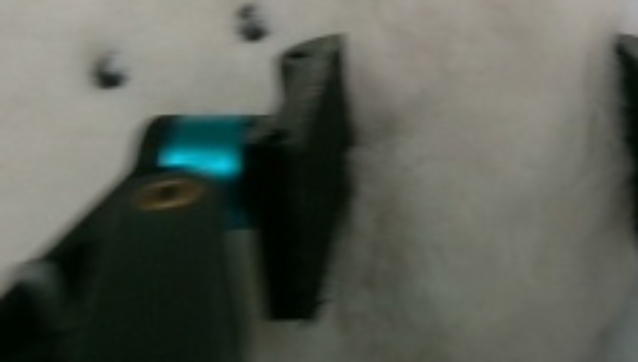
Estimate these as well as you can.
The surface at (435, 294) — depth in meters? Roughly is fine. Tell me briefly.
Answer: About 0.09 m from the camera.
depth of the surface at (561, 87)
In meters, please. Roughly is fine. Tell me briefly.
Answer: Around 0.10 m.
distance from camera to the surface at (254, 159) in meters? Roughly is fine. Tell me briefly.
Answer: It's about 0.08 m away.
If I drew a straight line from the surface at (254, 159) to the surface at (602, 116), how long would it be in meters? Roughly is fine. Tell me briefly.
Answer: I get 0.06 m.
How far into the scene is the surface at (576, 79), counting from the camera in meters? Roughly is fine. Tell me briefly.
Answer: 0.10 m from the camera.
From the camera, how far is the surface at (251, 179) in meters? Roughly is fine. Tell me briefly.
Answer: It's 0.08 m away.
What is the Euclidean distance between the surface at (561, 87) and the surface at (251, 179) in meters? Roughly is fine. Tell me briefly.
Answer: That's roughly 0.05 m.
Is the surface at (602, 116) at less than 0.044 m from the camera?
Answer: No
